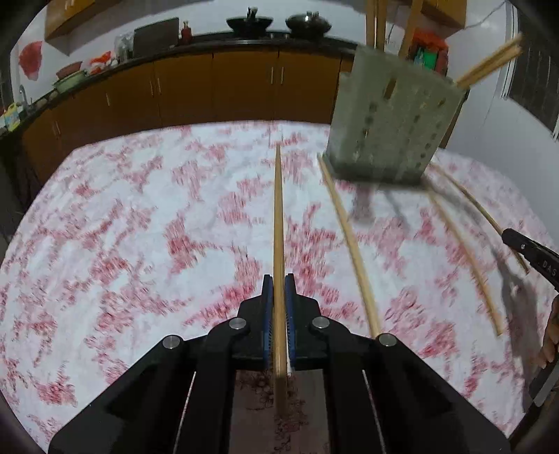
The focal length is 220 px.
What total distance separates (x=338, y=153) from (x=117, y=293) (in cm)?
23.8

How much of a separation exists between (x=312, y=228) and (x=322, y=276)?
0.045m

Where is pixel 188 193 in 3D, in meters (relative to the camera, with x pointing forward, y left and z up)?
(0.195, 0.088, 0.033)

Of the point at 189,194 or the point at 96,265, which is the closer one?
the point at 96,265

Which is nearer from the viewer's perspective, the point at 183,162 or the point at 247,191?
the point at 247,191

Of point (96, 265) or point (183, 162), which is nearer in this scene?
point (96, 265)

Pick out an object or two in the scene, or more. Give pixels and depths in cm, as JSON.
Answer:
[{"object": "floral tablecloth", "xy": [122, 227], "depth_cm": 16.1}, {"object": "perforated holder", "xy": [391, 129], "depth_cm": 17.7}, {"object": "chopstick", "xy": [278, 224], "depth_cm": 16.1}]

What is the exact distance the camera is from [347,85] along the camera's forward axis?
162 millimetres

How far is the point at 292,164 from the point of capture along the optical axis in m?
0.236

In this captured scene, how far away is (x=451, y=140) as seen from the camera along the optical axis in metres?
1.350

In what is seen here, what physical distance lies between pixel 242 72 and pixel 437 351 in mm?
1387

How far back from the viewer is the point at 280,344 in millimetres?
104

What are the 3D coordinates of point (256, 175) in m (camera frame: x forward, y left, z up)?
(0.219, 0.024, 0.054)

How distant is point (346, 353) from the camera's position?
61 millimetres

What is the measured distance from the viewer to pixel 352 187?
22.0cm

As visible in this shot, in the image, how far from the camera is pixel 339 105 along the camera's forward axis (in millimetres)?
190

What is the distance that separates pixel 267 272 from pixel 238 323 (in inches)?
2.78

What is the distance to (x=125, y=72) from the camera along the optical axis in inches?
32.69
